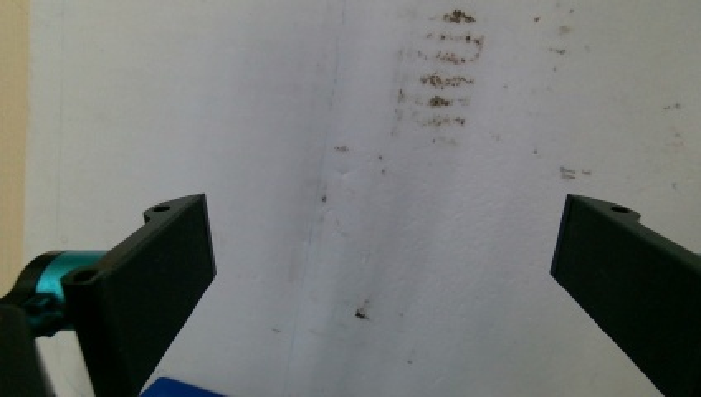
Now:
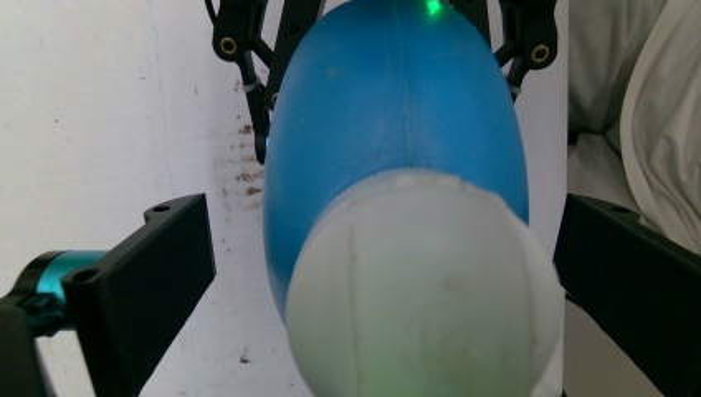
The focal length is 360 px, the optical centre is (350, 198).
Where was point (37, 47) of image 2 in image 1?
out of view
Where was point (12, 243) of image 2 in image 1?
[134, 99]
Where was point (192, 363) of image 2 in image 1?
[297, 299]
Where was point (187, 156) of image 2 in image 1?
[366, 36]
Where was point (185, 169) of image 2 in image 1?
[359, 53]
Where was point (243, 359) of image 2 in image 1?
[360, 313]
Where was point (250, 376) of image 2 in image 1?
[362, 335]
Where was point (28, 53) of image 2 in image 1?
out of view
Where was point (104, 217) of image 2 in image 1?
[243, 92]
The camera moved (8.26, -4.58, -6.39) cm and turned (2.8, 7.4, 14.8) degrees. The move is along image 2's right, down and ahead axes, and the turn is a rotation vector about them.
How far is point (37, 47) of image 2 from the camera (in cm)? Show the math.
Match in image 1: out of view, so can't triangulate
Estimated depth ≈ 25.7 cm
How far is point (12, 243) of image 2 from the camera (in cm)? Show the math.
Match in image 1: (134, 99)
Lens distortion: small
With the camera's turn undone = (134, 99) rotated by (-2.8, -7.4, -14.8) degrees = (50, 178)
Parallax in y = 178 - 243 = -65 px
Pixels from centre = 178 - 198 = -20 px
Depth = (focal length · move down - pixels from centre · move ahead) / parallax = (360 · (-4.58) - (-20) · (-6.39)) / (-65) = (-1648.8 - 127.8) / (-65) = -1776.6 / (-65) = 27.3 cm
